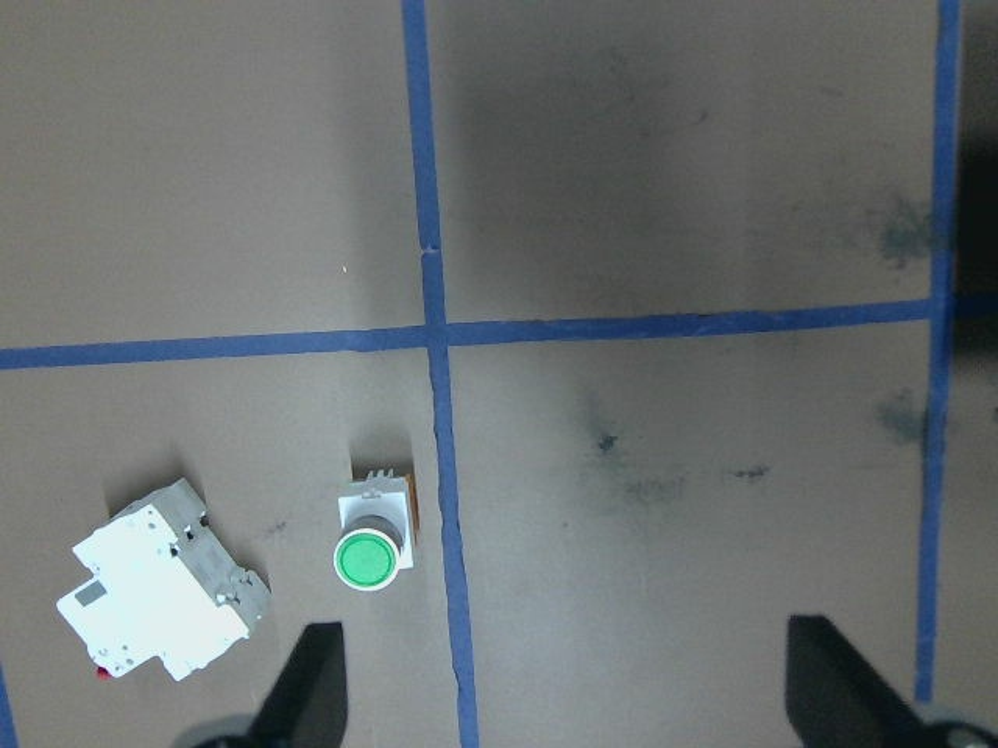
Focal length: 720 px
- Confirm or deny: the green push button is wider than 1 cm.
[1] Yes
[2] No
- [1]
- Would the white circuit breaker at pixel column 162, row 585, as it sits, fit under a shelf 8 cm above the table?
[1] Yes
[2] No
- [1]
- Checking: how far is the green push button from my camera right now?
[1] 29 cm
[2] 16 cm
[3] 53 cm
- [1]
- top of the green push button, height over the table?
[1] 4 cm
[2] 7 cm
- [2]
